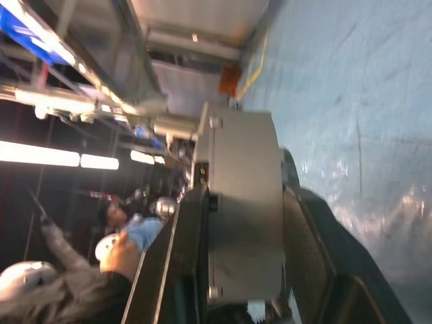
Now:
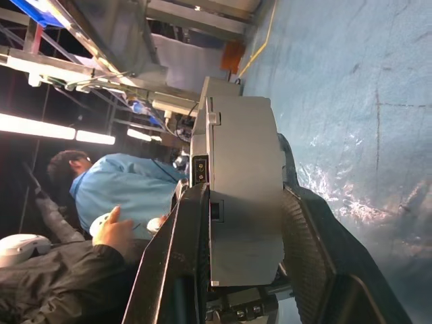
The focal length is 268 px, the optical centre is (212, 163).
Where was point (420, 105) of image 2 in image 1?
[393, 139]
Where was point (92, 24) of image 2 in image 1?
[94, 58]
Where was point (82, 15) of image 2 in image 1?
[85, 52]
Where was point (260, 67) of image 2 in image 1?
[255, 93]
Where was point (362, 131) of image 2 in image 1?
[347, 160]
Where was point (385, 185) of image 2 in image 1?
[368, 212]
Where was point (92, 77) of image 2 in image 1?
[95, 108]
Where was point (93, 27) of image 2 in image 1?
[95, 60]
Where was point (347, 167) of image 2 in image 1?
[335, 194]
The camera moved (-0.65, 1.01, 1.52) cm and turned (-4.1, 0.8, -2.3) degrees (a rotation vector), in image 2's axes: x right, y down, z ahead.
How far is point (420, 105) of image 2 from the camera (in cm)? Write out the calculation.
Match in image 1: (393, 139)
Lens distortion: too large to triangulate
Depth ≈ 14.7 cm
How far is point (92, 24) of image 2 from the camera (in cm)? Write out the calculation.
Match in image 1: (94, 58)
Lens distortion: small
Corrected for the turn = (94, 58) rotated by (4.1, -0.8, 2.3) degrees = (90, 29)
Disparity in y = 29 - 24 = 5 px, too small to triangulate
Depth ≈ 58.9 cm
